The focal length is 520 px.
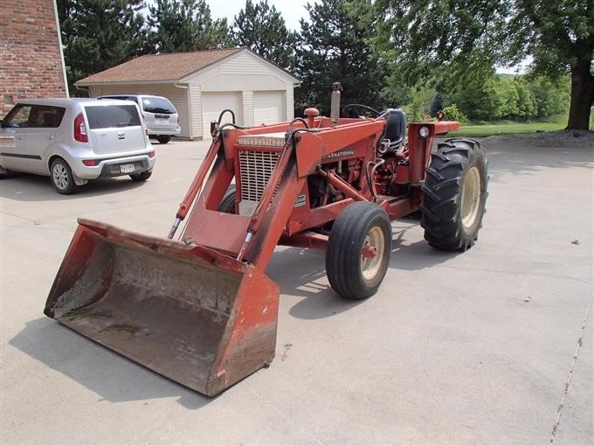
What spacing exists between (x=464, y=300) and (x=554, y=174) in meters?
7.45

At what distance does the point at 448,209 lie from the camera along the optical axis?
17.2 feet

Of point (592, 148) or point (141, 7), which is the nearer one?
point (592, 148)

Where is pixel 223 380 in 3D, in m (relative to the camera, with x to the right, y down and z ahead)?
(-0.43, 0.93, 3.05)

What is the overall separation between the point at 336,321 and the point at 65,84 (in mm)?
12378

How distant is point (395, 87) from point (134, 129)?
11732 millimetres

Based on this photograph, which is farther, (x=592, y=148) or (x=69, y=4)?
(x=69, y=4)

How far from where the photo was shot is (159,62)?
85.0ft

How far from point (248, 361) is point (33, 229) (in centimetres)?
507

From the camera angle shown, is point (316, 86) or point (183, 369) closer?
point (183, 369)

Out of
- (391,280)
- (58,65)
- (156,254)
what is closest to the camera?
(156,254)

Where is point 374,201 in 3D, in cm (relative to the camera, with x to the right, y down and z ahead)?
(79, -22, 529)

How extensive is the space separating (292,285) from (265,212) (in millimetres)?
1208

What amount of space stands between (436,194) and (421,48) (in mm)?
12741

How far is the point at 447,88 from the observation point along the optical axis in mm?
17797

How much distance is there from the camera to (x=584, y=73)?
53.0ft

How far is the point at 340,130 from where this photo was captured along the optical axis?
15.2ft

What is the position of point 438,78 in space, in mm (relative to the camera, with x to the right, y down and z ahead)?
(4806, -4895, 17531)

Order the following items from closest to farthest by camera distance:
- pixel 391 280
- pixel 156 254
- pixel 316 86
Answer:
pixel 156 254 < pixel 391 280 < pixel 316 86

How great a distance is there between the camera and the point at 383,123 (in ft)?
17.6

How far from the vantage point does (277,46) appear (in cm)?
3847

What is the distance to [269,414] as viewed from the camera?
116 inches

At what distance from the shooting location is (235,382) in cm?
320
